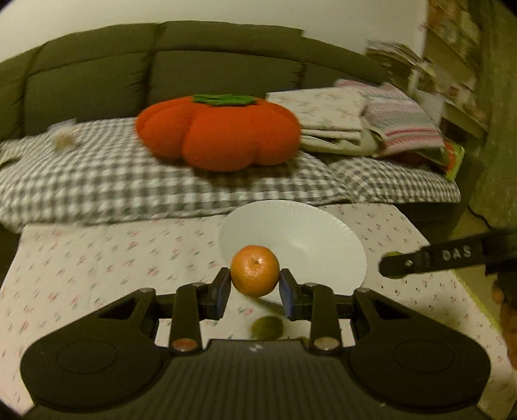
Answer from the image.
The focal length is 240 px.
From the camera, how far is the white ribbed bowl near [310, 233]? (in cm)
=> 38.8 centimeters
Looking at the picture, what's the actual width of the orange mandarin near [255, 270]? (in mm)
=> 32 millimeters
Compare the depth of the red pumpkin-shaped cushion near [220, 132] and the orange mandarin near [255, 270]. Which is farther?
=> the red pumpkin-shaped cushion
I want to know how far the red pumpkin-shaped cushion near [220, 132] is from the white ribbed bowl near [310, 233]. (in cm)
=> 22.4 centimeters
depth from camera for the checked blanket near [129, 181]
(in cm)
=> 37.9 centimeters
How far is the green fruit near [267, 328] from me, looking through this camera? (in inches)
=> 10.0 inches
